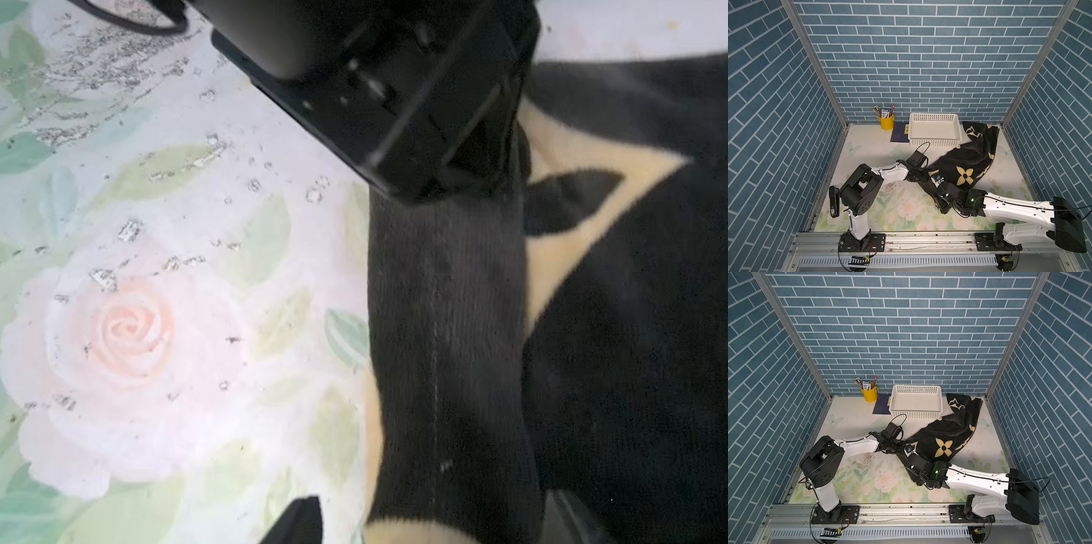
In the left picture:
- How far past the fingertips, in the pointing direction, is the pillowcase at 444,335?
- 8.2 cm
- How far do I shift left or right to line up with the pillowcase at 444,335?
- right by 1.0 cm
